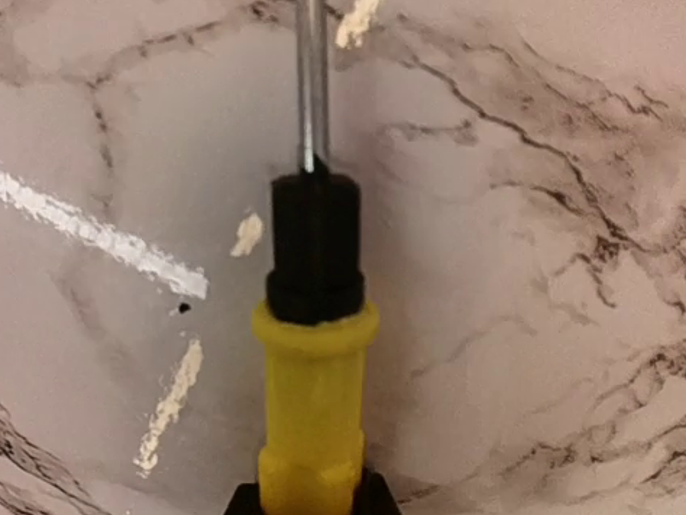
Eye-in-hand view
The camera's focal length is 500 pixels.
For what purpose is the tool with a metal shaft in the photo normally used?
It is normally used for turning screws.
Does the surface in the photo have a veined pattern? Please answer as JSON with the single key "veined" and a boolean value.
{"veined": true}
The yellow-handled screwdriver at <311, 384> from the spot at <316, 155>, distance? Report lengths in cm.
Approximately 3.4cm.
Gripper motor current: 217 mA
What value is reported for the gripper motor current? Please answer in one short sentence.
The gripper motor current is 217 mA.
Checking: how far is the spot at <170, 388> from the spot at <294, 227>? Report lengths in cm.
Approximately 4.5cm.
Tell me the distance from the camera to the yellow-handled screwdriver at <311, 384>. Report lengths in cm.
Approximately 6.9cm.
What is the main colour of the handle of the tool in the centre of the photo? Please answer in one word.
Yellow
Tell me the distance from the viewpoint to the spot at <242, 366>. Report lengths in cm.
Approximately 8.7cm.
